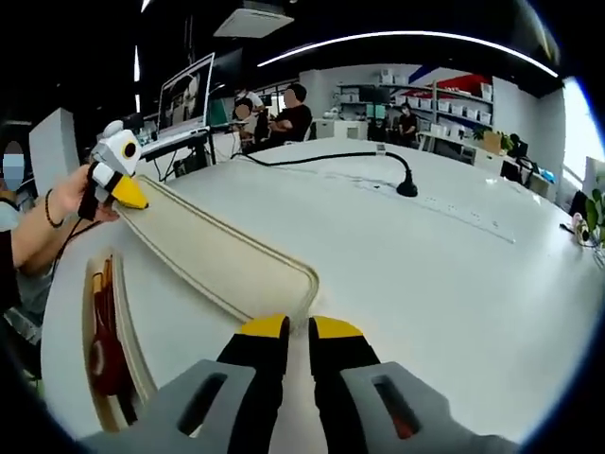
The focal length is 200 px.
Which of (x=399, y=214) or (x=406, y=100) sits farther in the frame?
(x=406, y=100)

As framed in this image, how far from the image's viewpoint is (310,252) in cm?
18.7

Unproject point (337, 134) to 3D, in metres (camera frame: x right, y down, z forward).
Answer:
(0.604, -1.509, 2.983)

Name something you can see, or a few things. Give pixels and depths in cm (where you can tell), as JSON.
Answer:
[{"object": "cutlery case", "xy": [221, 261], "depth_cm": 15.0}, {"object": "white table", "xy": [396, 275], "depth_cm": 15.1}, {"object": "black cable", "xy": [330, 156]}]

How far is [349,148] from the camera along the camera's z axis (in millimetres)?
642

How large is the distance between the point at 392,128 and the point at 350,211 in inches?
168.66

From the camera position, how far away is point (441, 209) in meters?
0.24

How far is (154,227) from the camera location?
162 millimetres

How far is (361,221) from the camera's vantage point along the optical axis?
22.8cm

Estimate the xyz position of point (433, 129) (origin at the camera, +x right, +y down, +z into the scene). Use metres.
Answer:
(1.885, -1.383, 2.103)

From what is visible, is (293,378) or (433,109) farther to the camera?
(433,109)

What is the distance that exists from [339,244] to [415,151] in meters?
0.66

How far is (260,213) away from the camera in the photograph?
261 mm

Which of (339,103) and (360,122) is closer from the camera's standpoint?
(360,122)

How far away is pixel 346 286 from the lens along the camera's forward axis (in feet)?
0.49

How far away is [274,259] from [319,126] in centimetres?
337.8

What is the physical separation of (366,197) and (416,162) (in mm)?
340

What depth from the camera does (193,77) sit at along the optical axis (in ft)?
1.38
